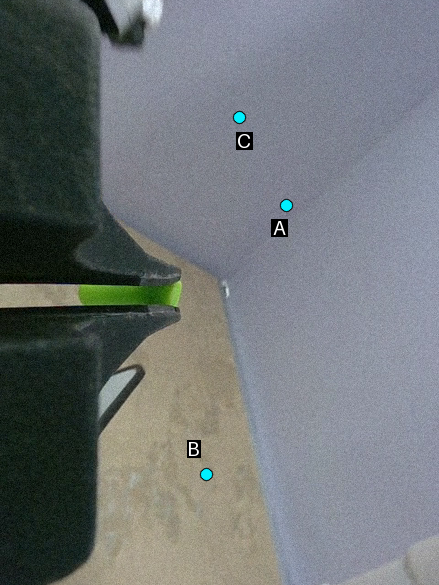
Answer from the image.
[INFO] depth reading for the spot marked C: 0.757 m
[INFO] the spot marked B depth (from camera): 0.564 m
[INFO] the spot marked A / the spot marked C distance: 0.234 m
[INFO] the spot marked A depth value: 0.911 m
